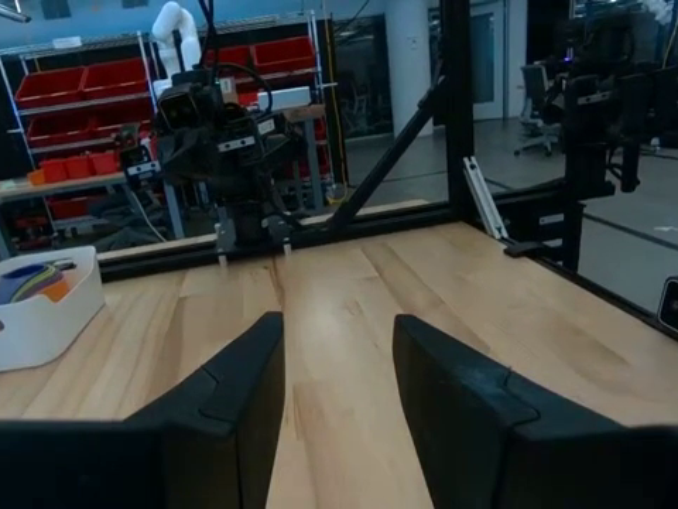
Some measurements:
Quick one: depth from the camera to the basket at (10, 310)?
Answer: Roughly 459 mm.
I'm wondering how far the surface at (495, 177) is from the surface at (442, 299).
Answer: 4238 mm or so.
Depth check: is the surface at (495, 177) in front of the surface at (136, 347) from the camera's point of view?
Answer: no
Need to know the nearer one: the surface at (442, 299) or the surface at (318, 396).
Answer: the surface at (318, 396)
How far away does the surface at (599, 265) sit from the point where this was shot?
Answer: About 2615 mm.
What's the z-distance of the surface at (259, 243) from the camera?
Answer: The camera is 754 mm from the surface at (259, 243).
